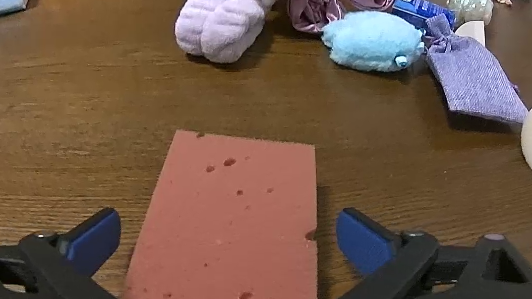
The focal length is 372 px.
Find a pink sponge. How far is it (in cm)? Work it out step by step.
Position in the image: (232, 210)
Endpoints: (143, 223), (316, 227)
Apparent span = √((316 - 143)² + (227 - 223)²) = 173 px
Actual span ≈ 7.0 cm
Depth = focal length × actual span / apparent span = 372 × 7.0 / 173 = 15.1 cm
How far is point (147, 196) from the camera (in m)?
0.193
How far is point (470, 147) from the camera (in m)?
0.229
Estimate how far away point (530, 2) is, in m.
0.579
